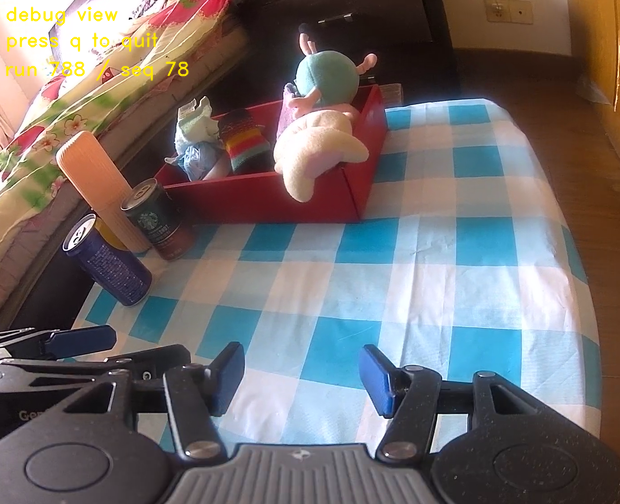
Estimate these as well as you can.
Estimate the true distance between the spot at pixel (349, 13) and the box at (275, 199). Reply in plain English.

approx 25.6 inches

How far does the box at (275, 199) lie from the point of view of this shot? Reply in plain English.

13.5 inches from the camera.

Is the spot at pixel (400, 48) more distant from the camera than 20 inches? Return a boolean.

true

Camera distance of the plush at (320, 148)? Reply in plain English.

10.1 inches or so.

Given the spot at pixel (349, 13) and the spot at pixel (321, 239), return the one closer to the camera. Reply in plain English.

That would be the spot at pixel (321, 239).

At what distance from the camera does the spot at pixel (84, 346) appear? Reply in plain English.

Close to 7.4 inches.

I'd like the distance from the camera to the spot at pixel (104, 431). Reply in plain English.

Looks like 2.1 inches.

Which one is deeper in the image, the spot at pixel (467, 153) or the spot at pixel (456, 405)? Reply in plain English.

The spot at pixel (467, 153) sits farther back.

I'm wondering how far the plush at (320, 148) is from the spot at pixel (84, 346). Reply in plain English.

9.0 inches

